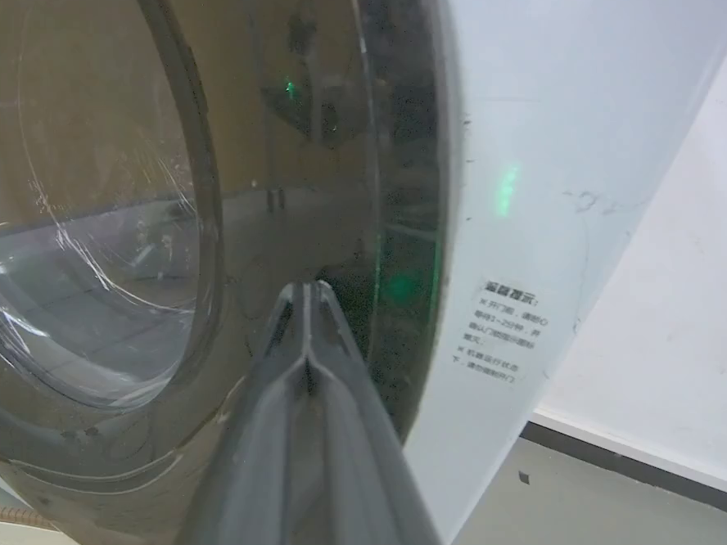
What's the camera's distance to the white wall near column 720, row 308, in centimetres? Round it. approximately 66 cm
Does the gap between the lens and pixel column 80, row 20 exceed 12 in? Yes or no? no
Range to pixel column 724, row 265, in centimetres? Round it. approximately 63 cm
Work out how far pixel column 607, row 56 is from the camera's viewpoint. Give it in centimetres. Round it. approximately 14 cm
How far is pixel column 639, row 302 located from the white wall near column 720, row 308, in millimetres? approximately 109 mm
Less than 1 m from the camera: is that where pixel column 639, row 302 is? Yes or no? yes
